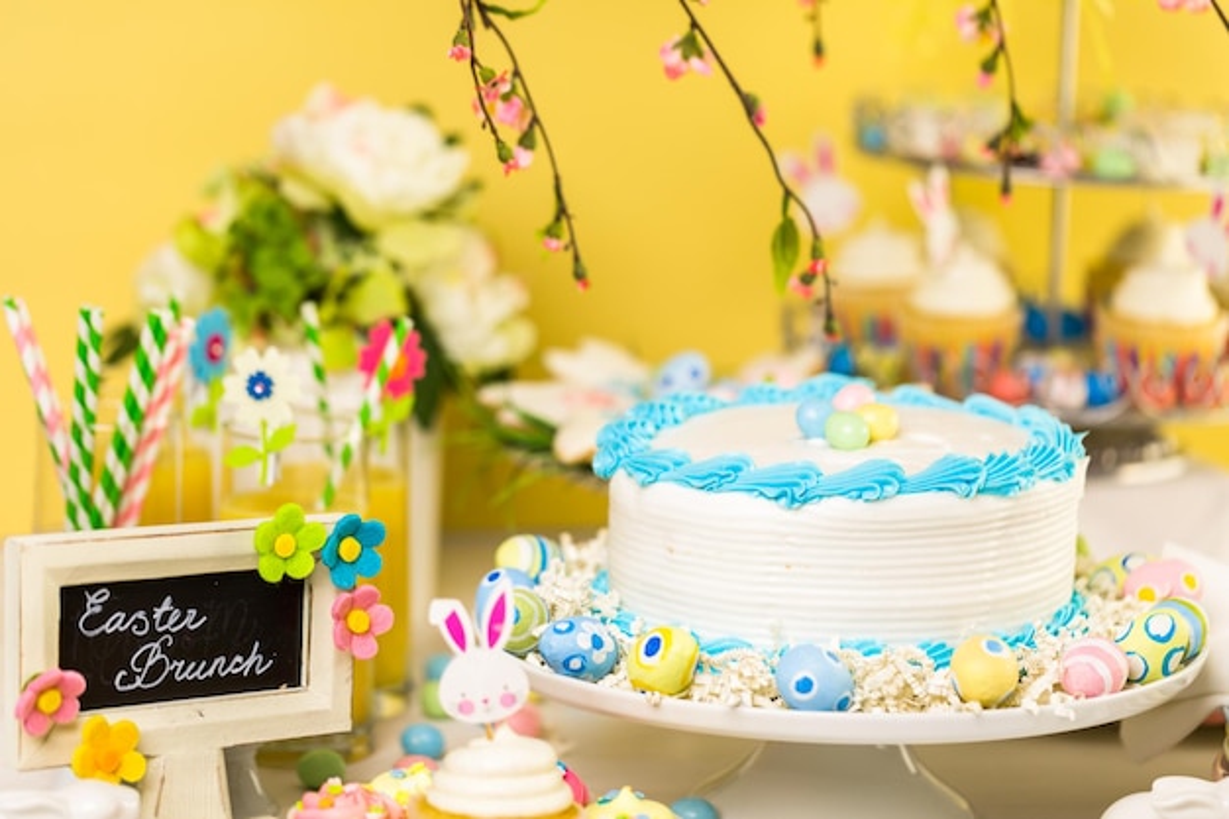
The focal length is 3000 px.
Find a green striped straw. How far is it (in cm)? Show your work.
Pixel: (85, 409)
Edge pixels: (89, 307), (91, 527)
Size in the image = √((91 − 89)² + (527 − 307)²) = 220 px
Actual size ≈ 9.8 cm
Distance from the camera = focal length × actual size / size in the image = 3000 × 9.8 / 220 = 133.6 cm
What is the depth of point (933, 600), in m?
1.275
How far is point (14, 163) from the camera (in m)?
1.884
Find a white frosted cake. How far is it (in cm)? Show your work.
Pixel: (839, 517)
Edge pixels: (611, 513), (1074, 521)
Size in the image = √((1074 − 611)² + (521 − 513)²) = 463 px
Actual size ≈ 19.8 cm
Distance from the camera = focal length × actual size / size in the image = 3000 × 19.8 / 463 = 128.3 cm
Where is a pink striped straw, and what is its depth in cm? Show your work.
Pixel: (156, 423)
Edge pixels: (124, 525), (187, 319)
Size in the image = √((187 − 124)² + (525 − 319)²) = 215 px
Actual size ≈ 9.8 cm
Distance from the camera = focal length × actual size / size in the image = 3000 × 9.8 / 215 = 136.7 cm
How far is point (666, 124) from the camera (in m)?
1.928
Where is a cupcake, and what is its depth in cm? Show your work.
Pixel: (961, 323)
Edge pixels: (945, 393), (976, 250)
Size in the image = √((976 − 945)² + (393 − 250)²) = 146 px
Actual size ≈ 8.4 cm
Distance from the camera = focal length × actual size / size in the image = 3000 × 8.4 / 146 = 172.6 cm
